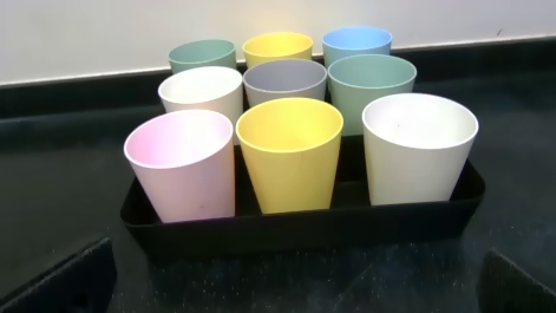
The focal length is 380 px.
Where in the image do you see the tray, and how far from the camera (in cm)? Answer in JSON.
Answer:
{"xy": [302, 228], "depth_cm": 26.7}

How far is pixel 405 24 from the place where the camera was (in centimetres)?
45.4

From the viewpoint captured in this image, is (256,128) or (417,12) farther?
(417,12)

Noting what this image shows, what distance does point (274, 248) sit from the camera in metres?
0.281

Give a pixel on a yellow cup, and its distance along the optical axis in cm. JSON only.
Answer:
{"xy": [289, 152], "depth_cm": 23.6}

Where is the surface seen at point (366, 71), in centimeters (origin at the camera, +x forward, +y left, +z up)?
(36.0, -8.4, 8.0)

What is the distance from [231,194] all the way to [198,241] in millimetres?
42

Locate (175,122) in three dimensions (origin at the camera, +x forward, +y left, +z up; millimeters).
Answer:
(292, 79, 26)

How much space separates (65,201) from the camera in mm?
363

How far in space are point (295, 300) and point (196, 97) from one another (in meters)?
0.218

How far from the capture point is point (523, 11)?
1.477 feet

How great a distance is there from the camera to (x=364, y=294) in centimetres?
25.2

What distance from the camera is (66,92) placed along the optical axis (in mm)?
501

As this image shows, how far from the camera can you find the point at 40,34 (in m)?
0.471

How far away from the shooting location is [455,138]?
266 mm

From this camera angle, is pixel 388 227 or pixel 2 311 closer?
pixel 2 311

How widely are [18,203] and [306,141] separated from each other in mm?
287

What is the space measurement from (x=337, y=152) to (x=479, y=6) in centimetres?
32.1

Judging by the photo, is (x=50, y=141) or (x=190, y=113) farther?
(x=50, y=141)

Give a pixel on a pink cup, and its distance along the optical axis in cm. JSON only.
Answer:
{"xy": [182, 165], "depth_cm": 23.9}

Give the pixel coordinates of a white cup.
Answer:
(416, 147)
